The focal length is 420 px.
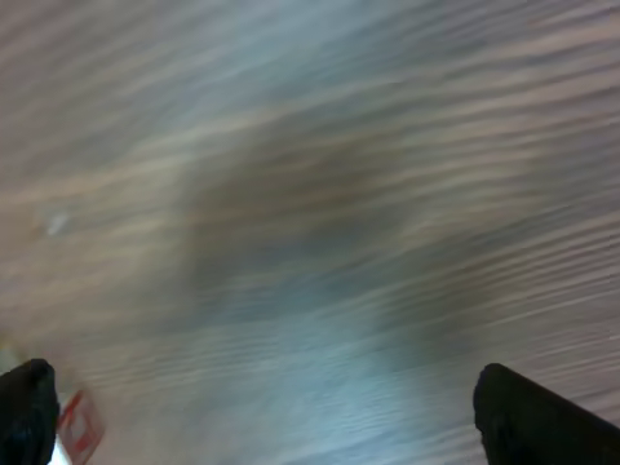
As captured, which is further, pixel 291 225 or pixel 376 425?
pixel 376 425

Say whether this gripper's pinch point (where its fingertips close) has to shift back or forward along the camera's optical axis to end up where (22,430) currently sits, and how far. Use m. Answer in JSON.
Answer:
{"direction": "back", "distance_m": 0.020}

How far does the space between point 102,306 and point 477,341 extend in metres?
0.17

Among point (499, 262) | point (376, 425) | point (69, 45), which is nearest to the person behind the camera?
point (69, 45)

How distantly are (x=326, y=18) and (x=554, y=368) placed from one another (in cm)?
18.1

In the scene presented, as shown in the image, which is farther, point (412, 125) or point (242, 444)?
point (242, 444)

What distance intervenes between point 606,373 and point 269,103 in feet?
0.63

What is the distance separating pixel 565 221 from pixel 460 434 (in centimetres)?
11.1

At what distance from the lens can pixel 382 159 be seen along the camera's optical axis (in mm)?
172

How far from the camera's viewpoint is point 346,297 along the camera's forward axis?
0.619ft

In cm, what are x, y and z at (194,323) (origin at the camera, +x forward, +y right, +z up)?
(19.1, -5.4, -4.2)

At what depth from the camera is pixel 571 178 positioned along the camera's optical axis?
0.573 ft

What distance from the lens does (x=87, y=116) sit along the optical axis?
16.6 cm

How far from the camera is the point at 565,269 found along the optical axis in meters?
0.18

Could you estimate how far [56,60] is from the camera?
0.525ft

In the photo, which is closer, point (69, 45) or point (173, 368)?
point (69, 45)

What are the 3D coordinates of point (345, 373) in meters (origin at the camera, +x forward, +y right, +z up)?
(0.199, 0.016, -0.067)

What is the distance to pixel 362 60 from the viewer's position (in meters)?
0.16

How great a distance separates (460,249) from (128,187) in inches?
5.67

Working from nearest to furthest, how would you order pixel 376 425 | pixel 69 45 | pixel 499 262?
pixel 69 45
pixel 499 262
pixel 376 425

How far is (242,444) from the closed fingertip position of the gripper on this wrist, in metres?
0.14

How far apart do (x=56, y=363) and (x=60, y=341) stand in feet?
0.04

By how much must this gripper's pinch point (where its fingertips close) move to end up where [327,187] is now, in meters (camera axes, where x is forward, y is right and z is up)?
(0.081, 0.015, 0.053)

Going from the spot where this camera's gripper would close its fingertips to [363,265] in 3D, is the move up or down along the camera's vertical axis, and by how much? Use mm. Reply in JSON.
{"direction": "up", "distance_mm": 20}

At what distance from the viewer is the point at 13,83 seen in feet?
0.53

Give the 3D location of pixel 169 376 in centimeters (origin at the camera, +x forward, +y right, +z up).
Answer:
(19.9, -6.8, -7.0)

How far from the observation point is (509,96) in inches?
6.53
